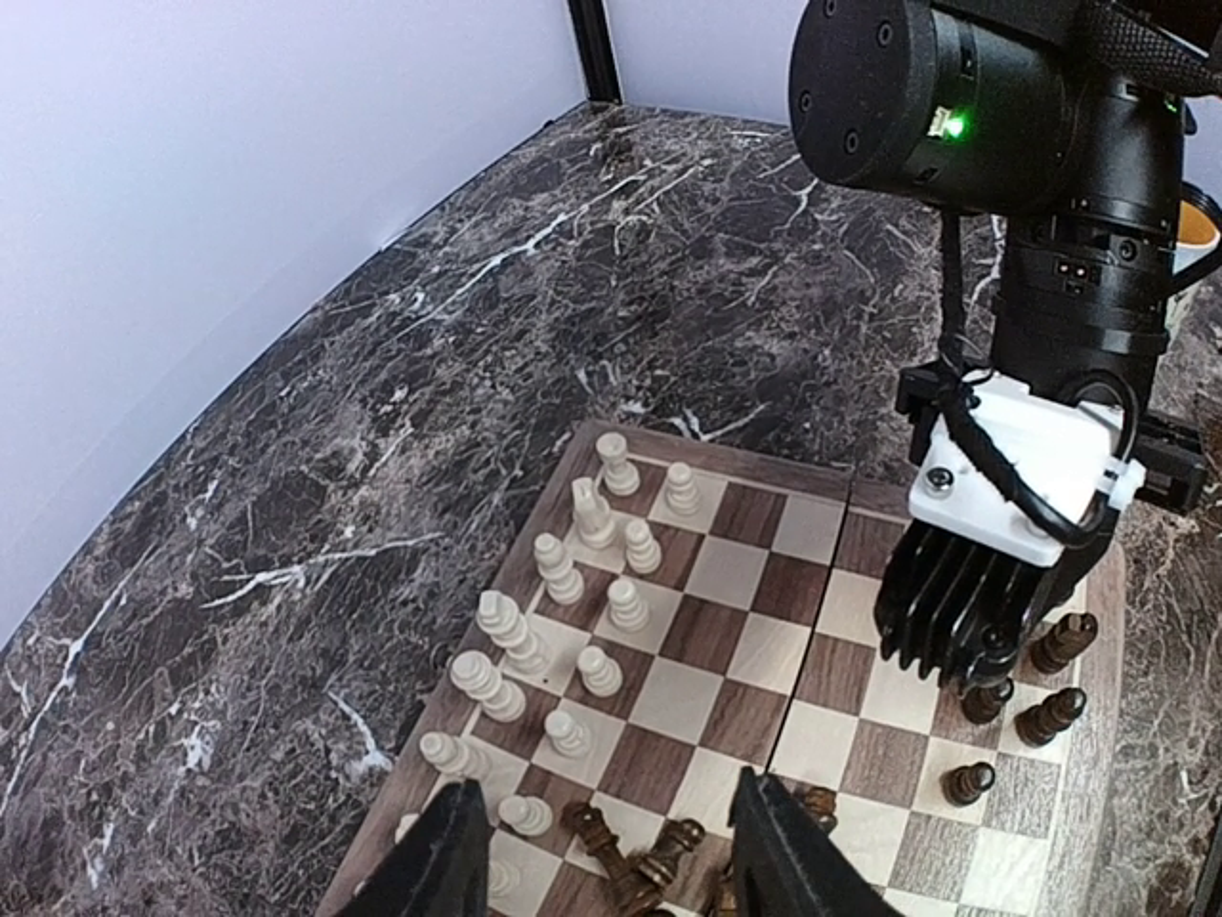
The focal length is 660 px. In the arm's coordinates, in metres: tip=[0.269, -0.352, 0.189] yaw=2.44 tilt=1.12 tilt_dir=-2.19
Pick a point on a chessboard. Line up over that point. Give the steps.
Chessboard: at (753, 667)
Spot straight below the gripper: (678, 866)
Gap right in the picture ~ 0.034 m
Gap up in the picture ~ 0.079 m
Picture right, in the arm's axes = (cos(yaw), sin(yaw)) = (cos(2.44), sin(2.44)) = (-0.764, 0.645)
Picture up, in the arm's axes = (-sin(yaw), cos(yaw)) = (-0.645, -0.764)
Move = gap right * picture right + gap up * picture up = 0.034 * (-0.764, 0.645) + 0.079 * (-0.645, -0.764) = (-0.077, -0.038) m
Goal = tip + move = (0.269, -0.352) + (-0.077, -0.038) = (0.192, -0.390) m
Distance to move = sqrt((-0.077)**2 + (-0.038)**2) = 0.086 m
Lined up before moving (within 0.02 m)? 0.086 >= 0.02, so no
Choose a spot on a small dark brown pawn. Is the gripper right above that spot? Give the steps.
Small dark brown pawn: at (982, 702)
Spot straight below the gripper: (678, 866)
Gap right in the picture ~ 0.120 m
Gap up in the picture ~ 0.044 m
Picture right, in the arm's axes = (cos(yaw), sin(yaw)) = (cos(2.44), sin(2.44)) = (-0.764, 0.645)
Picture up, in the arm's axes = (-sin(yaw), cos(yaw)) = (-0.645, -0.764)
Move = gap right * picture right + gap up * picture up = 0.120 * (-0.764, 0.645) + 0.044 * (-0.645, -0.764) = (-0.120, 0.044) m
Goal = tip + move = (0.269, -0.352) + (-0.120, 0.044) = (0.149, -0.308) m
Distance to move = sqrt((-0.120)**2 + 0.044**2) = 0.128 m
Lined up (within 0.02 m)? 0.128 >= 0.02, so no
